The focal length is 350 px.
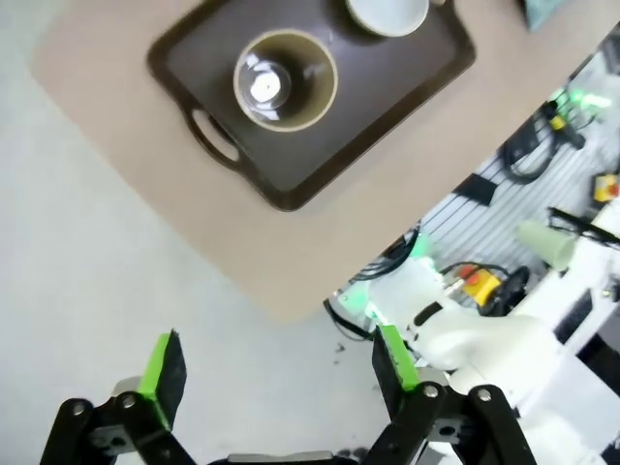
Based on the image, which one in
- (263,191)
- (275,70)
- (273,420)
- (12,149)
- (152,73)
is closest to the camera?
(152,73)

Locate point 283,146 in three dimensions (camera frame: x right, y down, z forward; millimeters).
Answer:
(-26, -124, 457)

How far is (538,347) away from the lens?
395 mm

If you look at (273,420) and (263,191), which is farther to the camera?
(273,420)

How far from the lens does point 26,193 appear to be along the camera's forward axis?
1107 millimetres

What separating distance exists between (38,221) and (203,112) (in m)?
1.221

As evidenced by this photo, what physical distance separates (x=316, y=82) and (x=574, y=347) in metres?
1.421

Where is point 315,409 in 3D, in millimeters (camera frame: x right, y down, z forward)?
(71, 962, 1843)

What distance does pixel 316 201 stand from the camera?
0.501 metres

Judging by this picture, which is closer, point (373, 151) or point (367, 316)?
point (373, 151)

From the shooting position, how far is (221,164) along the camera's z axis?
0.445 m

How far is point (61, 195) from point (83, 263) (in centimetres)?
29.9

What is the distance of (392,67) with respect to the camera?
1.461 ft

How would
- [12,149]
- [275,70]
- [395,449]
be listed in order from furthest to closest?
[12,149] > [275,70] > [395,449]

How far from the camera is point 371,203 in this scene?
522 millimetres

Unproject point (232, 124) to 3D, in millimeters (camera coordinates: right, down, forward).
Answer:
(-91, -149, 431)

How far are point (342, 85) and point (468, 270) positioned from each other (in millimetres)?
537

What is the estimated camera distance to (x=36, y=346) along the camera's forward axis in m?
1.338

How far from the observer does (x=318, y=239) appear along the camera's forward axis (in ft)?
1.721

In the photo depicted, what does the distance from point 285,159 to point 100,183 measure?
1059mm

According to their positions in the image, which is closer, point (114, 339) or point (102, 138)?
point (102, 138)

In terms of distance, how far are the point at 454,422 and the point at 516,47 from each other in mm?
639

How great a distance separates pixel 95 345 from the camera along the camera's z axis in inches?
55.59
